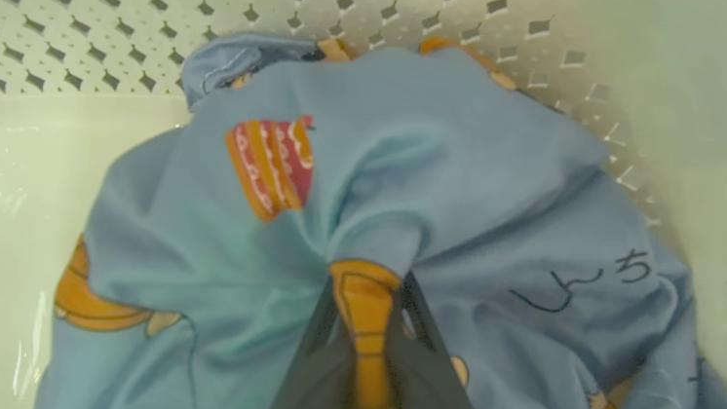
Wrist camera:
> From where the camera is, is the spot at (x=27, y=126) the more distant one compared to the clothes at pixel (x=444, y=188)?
yes
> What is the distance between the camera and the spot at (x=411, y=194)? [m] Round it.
0.09 m
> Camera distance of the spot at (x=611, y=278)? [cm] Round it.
11 cm
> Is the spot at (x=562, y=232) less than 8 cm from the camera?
no
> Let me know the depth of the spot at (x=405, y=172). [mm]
96 mm
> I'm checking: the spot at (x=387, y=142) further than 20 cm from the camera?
no
